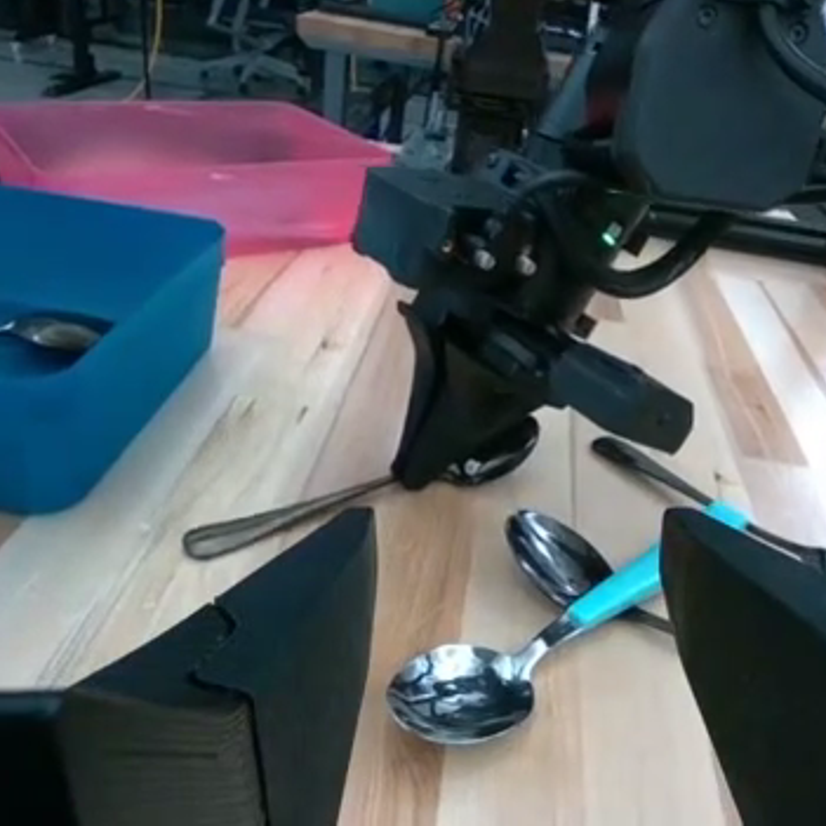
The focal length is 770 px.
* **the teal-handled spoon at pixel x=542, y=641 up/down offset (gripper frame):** Down: 4.4 inches.
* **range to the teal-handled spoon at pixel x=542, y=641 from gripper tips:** 6.7 inches.
